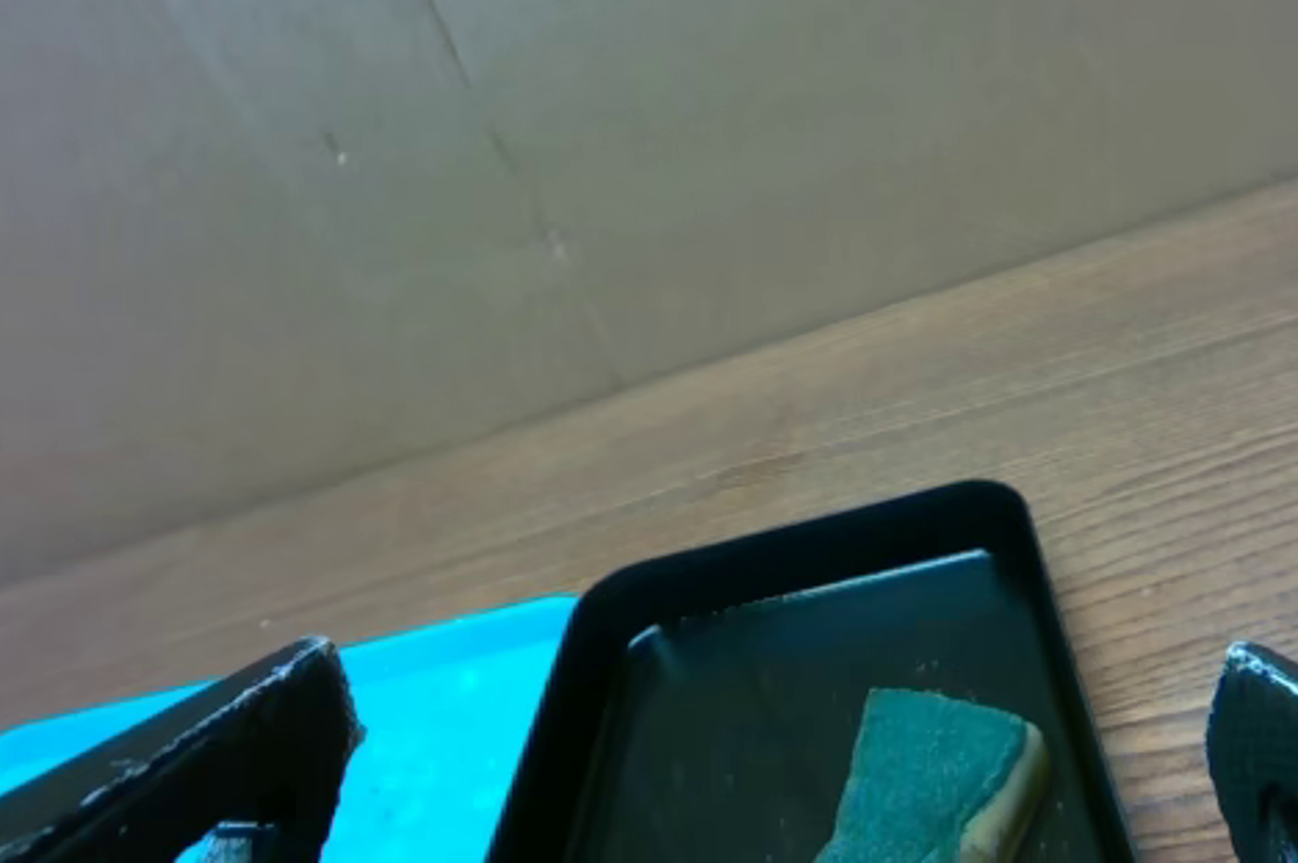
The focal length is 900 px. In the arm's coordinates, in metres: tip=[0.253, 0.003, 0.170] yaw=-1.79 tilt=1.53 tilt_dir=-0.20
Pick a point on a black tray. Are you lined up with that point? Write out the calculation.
Black tray: at (737, 640)
Spot straight below the gripper: below the picture
Gap right in the picture ≈ -0.080 m
Gap up in the picture ≈ 0.207 m
Picture right, in the arm's axes = (cos(yaw), sin(yaw)) = (cos(-1.79), sin(-1.79)) = (-0.217, -0.976)
Picture up, in the arm's axes = (-sin(yaw), cos(yaw)) = (0.976, -0.217)
Move = gap right × picture right + gap up × picture up = -0.080 × (-0.217, -0.976) + 0.207 × (0.976, -0.217) = (0.219, 0.033) m
New position = tip + move = (0.253, 0.003) + (0.219, 0.033) = (0.472, 0.036) m
Length of the move = √(0.219² + 0.033²) = 0.221 m
Lined up (within 0.02 m)? 0.221 ≥ 0.02, so no
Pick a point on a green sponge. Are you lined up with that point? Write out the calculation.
Green sponge: at (945, 781)
Spot straight below the gripper: below the picture
Gap right in the picture ≈ -0.003 m
Gap up in the picture ≈ 0.103 m
Picture right, in the arm's axes = (cos(yaw), sin(yaw)) = (cos(-1.79), sin(-1.79)) = (-0.217, -0.976)
Picture up, in the arm's axes = (-sin(yaw), cos(yaw)) = (0.976, -0.217)
Move = gap right × picture right + gap up × picture up = -0.003 × (-0.217, -0.976) + 0.103 × (0.976, -0.217) = (0.101, -0.019) m
New position = tip + move = (0.253, 0.003) + (0.101, -0.019) = (0.354, -0.016) m
Length of the move = √(0.101² + (-0.019)²) = 0.103 m
Lined up (within 0.02 m)? 0.103 ≥ 0.02, so no
